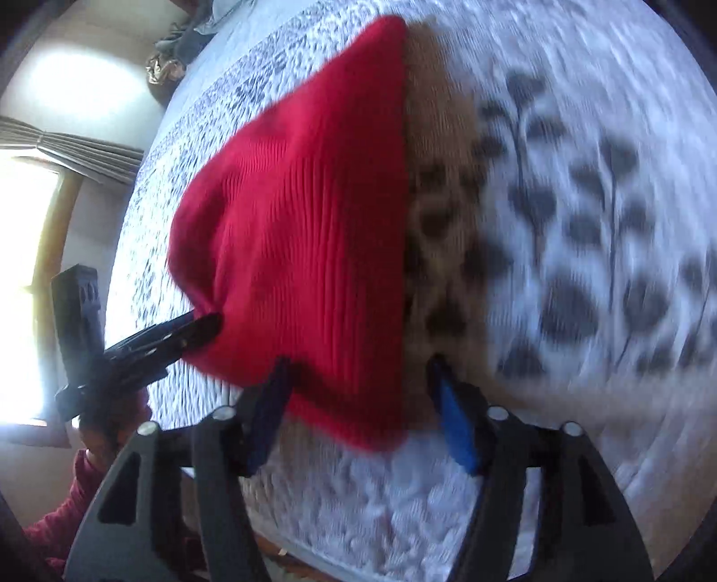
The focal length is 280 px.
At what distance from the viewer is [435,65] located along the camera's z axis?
0.422ft

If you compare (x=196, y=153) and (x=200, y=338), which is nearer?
(x=200, y=338)

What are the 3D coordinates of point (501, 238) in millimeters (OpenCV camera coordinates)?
(60, -24, 104)

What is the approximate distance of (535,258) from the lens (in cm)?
9.5

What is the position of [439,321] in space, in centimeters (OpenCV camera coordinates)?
(3.5, 1.2, 11.6)

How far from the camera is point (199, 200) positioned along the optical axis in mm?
204

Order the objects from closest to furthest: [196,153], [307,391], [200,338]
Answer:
[307,391], [200,338], [196,153]

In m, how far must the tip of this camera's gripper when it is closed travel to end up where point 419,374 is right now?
0.028

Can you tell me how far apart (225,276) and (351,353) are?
12.6 centimetres

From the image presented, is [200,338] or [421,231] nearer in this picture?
[421,231]

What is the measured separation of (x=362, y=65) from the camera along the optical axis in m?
0.113

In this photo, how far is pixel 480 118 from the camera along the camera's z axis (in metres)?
0.112

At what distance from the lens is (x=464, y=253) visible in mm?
113

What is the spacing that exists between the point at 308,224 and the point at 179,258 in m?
0.168

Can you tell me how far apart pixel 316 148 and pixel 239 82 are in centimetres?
50.5

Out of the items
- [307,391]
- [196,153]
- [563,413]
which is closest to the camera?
[563,413]

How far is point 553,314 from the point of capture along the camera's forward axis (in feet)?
0.292

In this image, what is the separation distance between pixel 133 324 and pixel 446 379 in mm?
614

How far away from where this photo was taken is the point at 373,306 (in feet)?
0.329

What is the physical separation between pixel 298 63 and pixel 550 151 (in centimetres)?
34.5

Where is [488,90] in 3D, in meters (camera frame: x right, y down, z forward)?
(0.072, -0.114, 0.110)

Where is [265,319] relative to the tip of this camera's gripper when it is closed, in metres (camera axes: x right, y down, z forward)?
(-0.049, -0.023, 0.005)

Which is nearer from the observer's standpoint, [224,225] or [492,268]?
[492,268]

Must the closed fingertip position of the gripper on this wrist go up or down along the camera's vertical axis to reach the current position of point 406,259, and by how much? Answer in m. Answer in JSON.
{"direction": "up", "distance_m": 0.053}

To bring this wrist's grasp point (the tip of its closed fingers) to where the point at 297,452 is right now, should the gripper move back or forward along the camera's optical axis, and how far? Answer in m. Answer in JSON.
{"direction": "forward", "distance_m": 0.027}

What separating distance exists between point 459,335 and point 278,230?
9.1cm

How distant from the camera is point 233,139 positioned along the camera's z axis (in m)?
0.214
